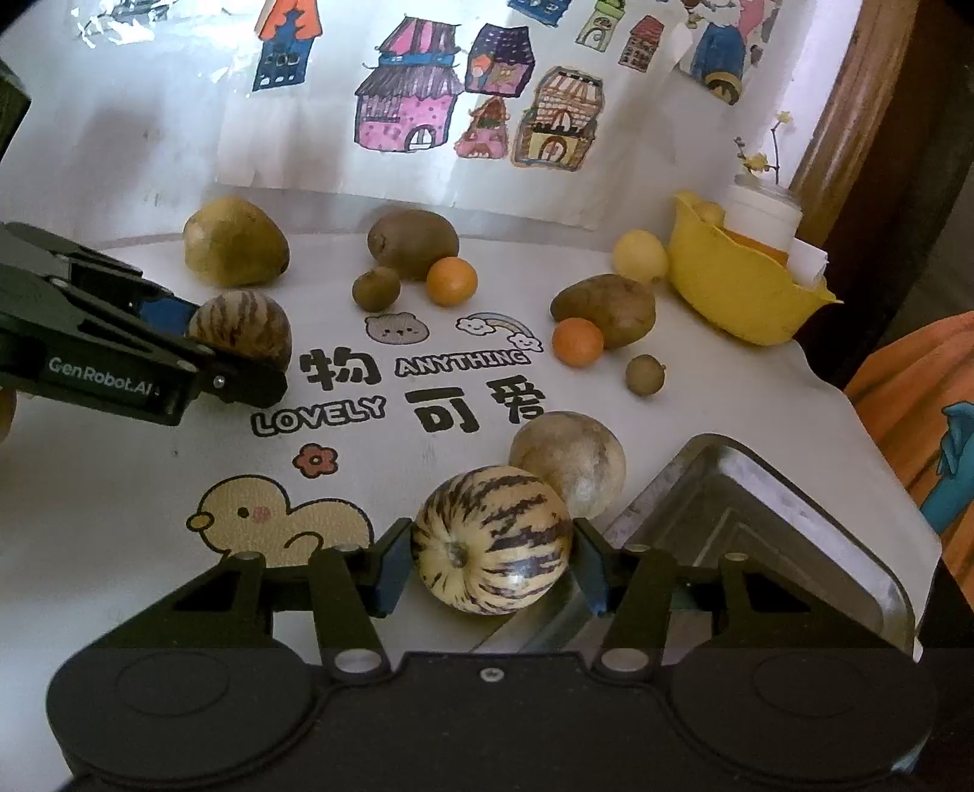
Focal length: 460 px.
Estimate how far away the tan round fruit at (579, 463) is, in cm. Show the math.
Physical size ≈ 5.0 cm
Endpoints: (529, 421), (618, 497)
Size in the image = √((618 - 529)² + (497 - 421)²) = 117 px
Depth = focal length · physical size / size in the image = 460 · 5.0 / 117 = 19.7 cm
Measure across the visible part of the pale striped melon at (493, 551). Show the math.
Physical size ≈ 4.3 cm
Endpoints: (489, 466), (496, 614)
Size in the image = √((496 - 489)² + (614 - 466)²) = 148 px
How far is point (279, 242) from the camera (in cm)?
24.7
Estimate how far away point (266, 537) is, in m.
0.152
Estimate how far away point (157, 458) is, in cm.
15.6
